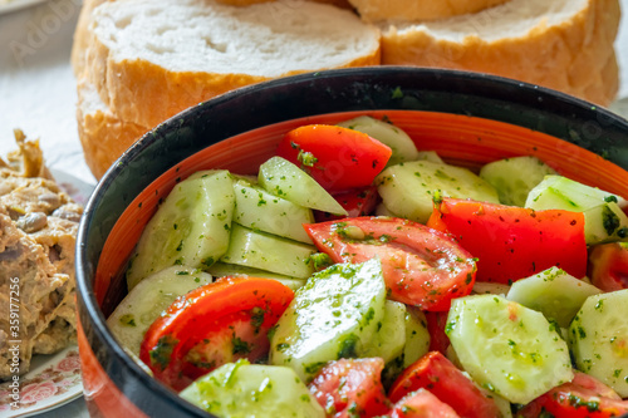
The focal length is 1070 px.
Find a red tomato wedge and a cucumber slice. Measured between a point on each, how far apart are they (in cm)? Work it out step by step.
Red tomato wedge: pixel (401, 257), depth ≈ 33.9 cm
Cucumber slice: pixel (508, 347), depth ≈ 31.5 cm
Offset in the image plane ≈ 3.9 cm
Depth offset = 33.9 - 31.5 = 2.4 cm
Total distance = sqrt(offset in the image plane^2 + depth offset^2) = sqrt(3.9^2 + 2.4^2) = 4.6 cm
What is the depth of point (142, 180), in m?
0.35
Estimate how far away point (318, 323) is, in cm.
31.7
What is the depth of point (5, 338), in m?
0.39
